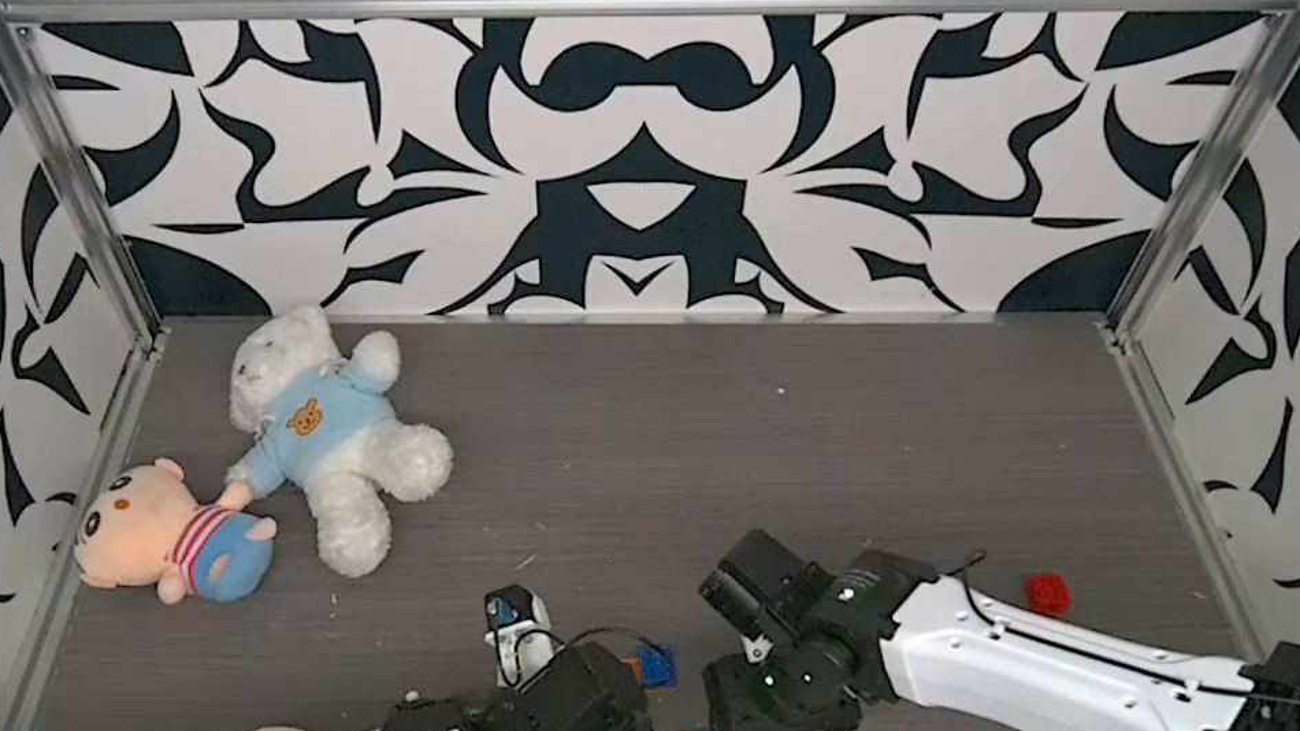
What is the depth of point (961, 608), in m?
0.585
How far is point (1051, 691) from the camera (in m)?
0.526
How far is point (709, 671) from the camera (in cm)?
79.6
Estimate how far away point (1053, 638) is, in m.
0.544
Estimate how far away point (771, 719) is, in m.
0.763
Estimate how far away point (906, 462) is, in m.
1.120
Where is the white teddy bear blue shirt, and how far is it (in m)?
(346, 451), 1.016 m
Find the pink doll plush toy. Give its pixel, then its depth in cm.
(222, 552), 93.8 cm
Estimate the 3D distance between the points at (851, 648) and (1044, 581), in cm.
46.7
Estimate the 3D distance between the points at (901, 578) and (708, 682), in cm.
22.0
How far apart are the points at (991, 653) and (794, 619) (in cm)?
14.3
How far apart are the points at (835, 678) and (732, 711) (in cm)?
16.3
